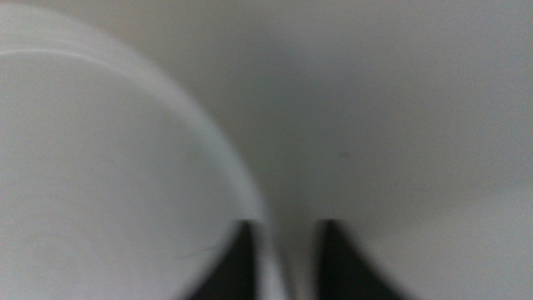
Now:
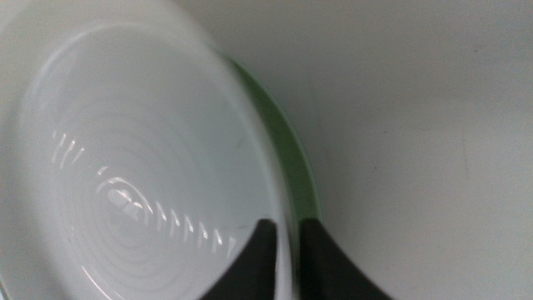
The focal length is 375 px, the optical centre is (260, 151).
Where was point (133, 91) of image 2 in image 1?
out of view
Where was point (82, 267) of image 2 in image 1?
out of view
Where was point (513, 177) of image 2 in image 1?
out of view
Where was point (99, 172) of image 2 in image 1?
out of view
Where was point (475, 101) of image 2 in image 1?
out of view
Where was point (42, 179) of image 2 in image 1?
out of view
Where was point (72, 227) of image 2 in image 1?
out of view
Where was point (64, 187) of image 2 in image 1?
out of view
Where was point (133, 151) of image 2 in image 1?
out of view
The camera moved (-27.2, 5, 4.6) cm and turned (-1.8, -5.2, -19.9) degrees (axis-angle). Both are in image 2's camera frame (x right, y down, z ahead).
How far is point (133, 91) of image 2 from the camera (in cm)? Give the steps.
Same point in image 1: out of view, so can't triangulate
Depth ≈ 17.7 cm
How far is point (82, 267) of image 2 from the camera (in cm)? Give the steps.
Same point in image 1: out of view, so can't triangulate
Depth ≈ 18.9 cm
